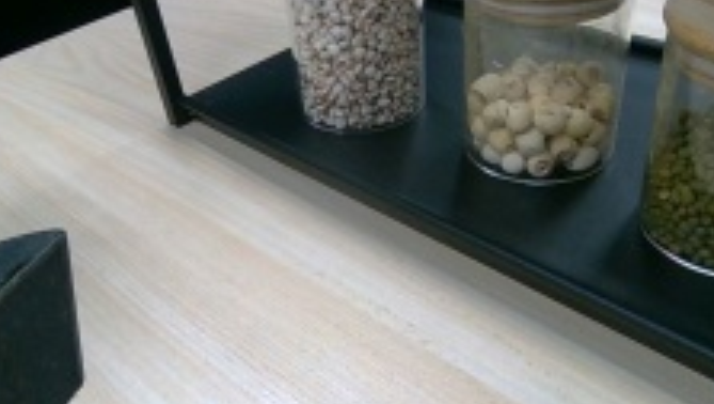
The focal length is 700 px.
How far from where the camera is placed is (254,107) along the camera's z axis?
39.7cm

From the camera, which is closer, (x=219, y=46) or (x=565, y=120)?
(x=565, y=120)

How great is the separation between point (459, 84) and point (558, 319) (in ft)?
0.639

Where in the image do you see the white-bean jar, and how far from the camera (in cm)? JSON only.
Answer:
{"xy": [549, 56], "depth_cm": 28.6}

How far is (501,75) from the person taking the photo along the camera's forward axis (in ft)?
0.981

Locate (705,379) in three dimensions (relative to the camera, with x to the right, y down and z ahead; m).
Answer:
(0.107, 0.054, 0.216)

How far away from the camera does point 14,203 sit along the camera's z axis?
1.066 ft

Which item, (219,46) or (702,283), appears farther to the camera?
(219,46)

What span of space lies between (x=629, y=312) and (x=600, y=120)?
10.0 centimetres

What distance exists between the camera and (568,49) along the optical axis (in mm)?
284

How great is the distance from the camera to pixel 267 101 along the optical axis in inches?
15.92

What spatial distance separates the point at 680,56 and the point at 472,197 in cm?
10.2

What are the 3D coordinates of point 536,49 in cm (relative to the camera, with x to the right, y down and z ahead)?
(7.3, -6.2, 28.6)

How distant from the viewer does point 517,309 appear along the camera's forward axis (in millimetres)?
245

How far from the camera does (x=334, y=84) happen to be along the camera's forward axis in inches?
14.04

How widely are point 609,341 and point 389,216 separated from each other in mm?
103

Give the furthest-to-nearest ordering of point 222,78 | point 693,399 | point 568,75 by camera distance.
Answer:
point 222,78 > point 568,75 > point 693,399

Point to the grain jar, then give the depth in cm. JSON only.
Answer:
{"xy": [353, 17], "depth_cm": 33.7}

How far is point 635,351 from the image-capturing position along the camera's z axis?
22.7 cm
